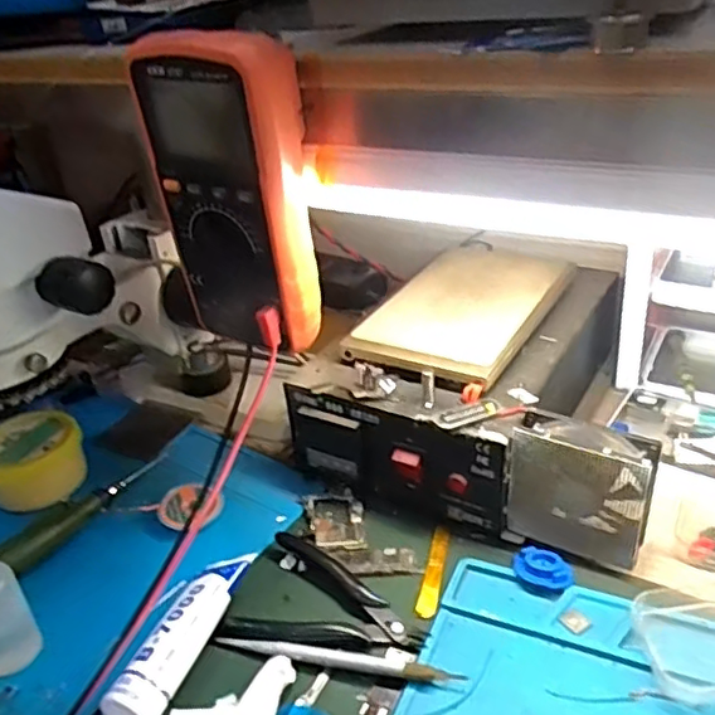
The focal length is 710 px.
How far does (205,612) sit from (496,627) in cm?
16.8

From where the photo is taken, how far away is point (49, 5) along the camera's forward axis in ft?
1.814

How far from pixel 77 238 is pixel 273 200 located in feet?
0.442

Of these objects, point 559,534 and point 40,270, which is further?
point 559,534

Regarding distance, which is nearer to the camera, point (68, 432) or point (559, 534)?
point (559, 534)

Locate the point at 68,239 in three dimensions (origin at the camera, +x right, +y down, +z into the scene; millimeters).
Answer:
(-171, -70, 423)

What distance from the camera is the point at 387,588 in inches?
17.54

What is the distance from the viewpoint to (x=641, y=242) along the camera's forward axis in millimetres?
536

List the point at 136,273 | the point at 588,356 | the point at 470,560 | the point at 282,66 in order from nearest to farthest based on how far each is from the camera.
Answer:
the point at 282,66
the point at 470,560
the point at 136,273
the point at 588,356

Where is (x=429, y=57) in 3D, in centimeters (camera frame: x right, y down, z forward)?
(3.5, -14.4, 34.3)

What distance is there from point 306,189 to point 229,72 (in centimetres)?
8.1

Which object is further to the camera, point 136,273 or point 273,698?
point 136,273

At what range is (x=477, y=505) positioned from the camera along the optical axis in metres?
0.458

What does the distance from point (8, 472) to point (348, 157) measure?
333 mm

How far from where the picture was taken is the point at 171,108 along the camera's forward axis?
14.75 inches

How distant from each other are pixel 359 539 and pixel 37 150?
0.757m

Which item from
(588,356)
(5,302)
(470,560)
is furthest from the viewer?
(588,356)

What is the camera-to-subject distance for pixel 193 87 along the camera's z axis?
358 millimetres

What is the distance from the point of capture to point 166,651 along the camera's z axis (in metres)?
0.391

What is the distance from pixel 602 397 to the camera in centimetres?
59.4

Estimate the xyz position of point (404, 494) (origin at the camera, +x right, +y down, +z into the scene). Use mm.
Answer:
(32, 94, 492)

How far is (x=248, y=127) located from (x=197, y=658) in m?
0.289

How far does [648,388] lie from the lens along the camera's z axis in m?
0.588
